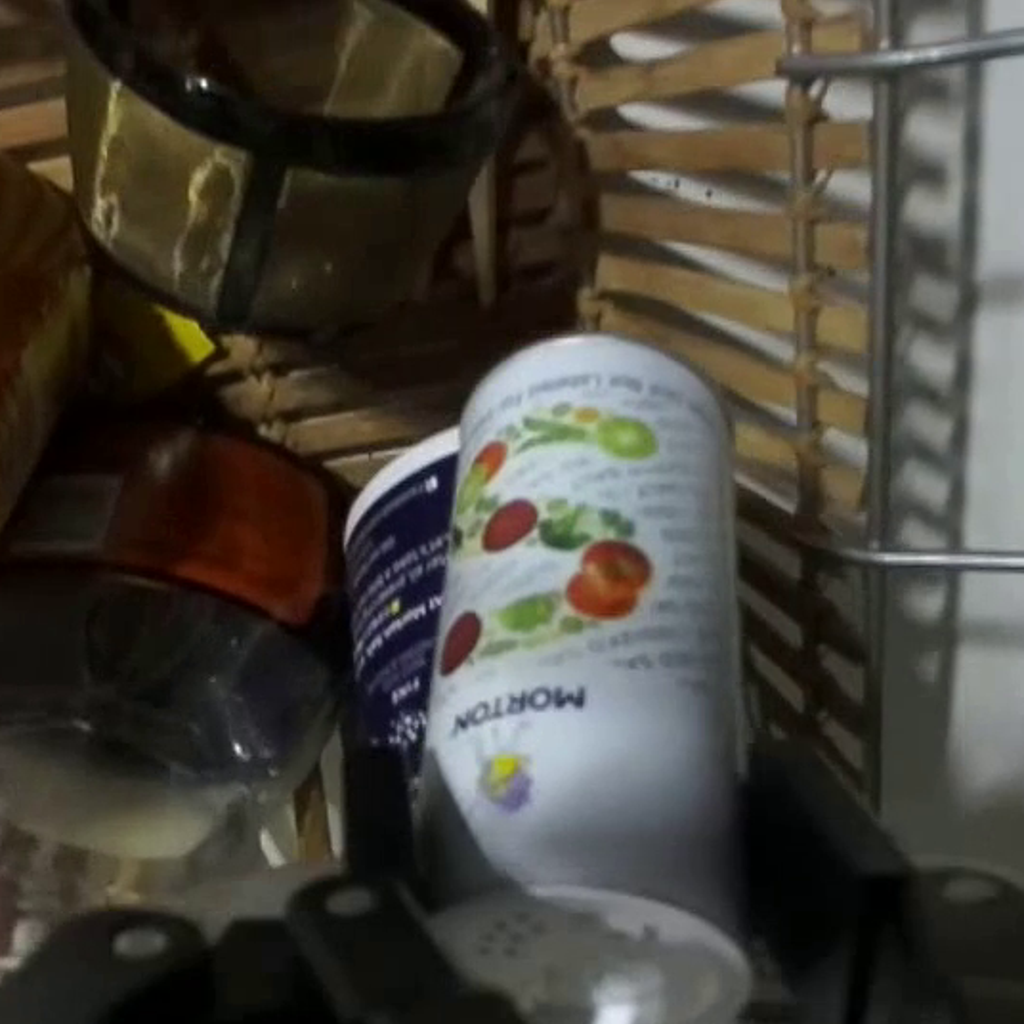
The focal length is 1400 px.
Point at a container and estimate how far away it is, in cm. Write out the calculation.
Location: (581, 730)
Endpoints: (430, 698), (734, 685)
Apparent span = √((734 − 430)² + (698 − 685)²) = 304 px
Actual span ≈ 3.7 cm
Depth = focal length × actual span ÷ apparent span = 1400 × 3.7 ÷ 304 = 17.0 cm
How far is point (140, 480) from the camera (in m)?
0.327
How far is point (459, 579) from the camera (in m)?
0.187
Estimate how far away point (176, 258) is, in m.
0.264
